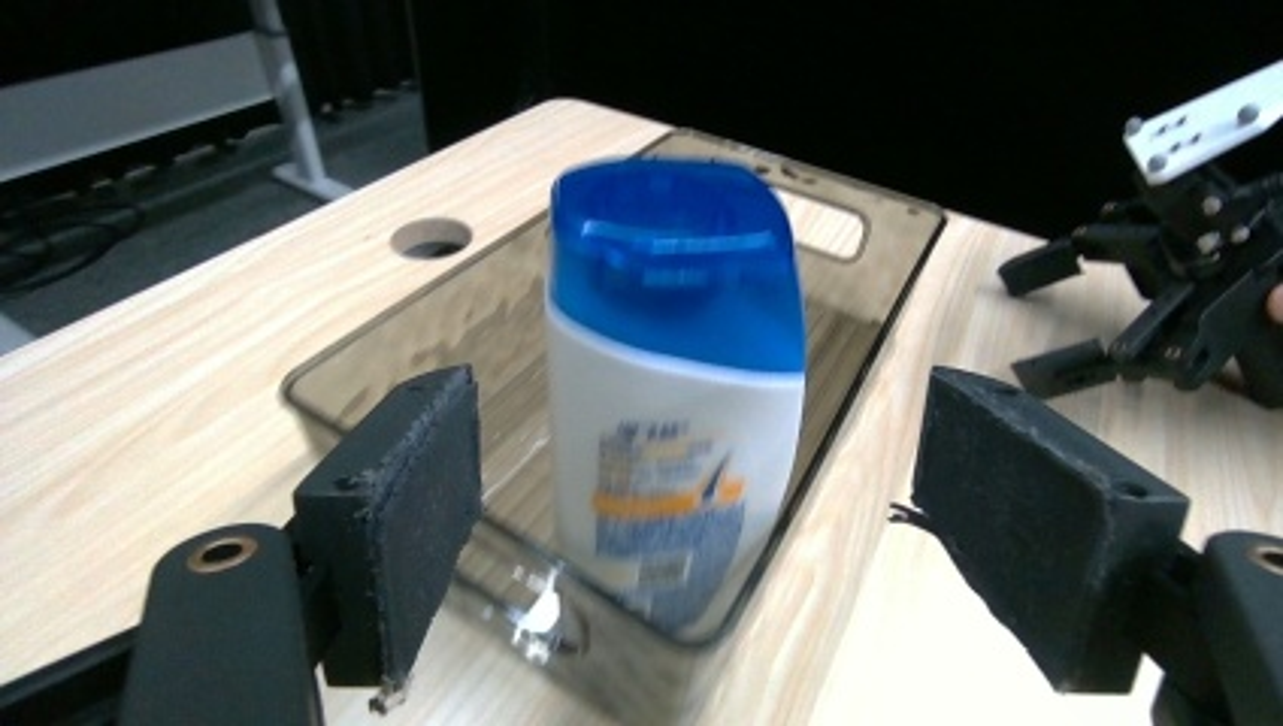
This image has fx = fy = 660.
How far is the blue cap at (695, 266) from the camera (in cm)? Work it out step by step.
Real size: about 5.0 cm
Endpoints: (552, 266), (794, 266)
Size in pixels = 794 - 552 = 242 px
Depth = focal length * real size / size in pixels = 660 * 5.0 / 242 = 13.6 cm
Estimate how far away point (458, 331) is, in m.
0.28
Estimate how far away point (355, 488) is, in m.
0.07
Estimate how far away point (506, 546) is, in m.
0.17
